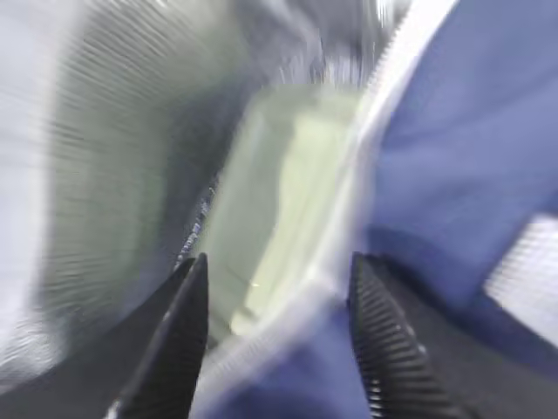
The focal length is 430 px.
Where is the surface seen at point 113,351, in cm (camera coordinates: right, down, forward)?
(-2.9, 2.7, 7.4)

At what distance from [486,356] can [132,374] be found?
0.06 meters

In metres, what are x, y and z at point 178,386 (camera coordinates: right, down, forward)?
(-0.022, 0.041, 0.091)

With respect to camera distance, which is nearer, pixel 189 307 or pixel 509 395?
pixel 509 395

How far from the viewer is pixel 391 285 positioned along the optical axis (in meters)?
0.10

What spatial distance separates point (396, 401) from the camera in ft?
0.27

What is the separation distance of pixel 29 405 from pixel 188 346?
44 millimetres

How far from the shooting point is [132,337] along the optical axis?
79 millimetres

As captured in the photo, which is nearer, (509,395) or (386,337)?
(509,395)

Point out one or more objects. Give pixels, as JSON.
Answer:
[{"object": "pale green lunch box", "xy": [279, 218]}]

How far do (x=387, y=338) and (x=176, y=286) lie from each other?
0.05 m

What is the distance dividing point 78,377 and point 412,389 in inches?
2.11

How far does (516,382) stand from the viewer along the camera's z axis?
0.06 m

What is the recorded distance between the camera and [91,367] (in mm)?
69

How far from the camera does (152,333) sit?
0.08 m

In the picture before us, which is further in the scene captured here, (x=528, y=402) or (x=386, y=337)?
(x=386, y=337)

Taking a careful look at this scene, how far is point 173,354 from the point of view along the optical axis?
8.8 cm

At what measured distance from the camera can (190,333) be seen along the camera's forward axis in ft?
0.33
